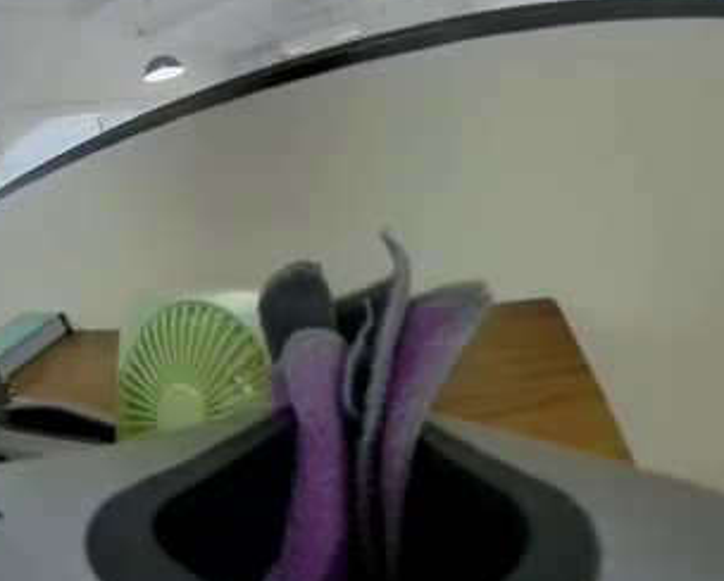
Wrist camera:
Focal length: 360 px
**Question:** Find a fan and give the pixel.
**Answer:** x=186, y=365

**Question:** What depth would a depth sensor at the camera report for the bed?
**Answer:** I can't tell, because I don't see any bed.

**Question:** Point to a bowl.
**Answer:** I don't see any bowl in this image.

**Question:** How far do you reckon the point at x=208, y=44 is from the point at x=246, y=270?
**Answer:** Just about 6271 mm.

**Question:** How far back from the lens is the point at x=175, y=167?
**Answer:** Close to 358 mm.

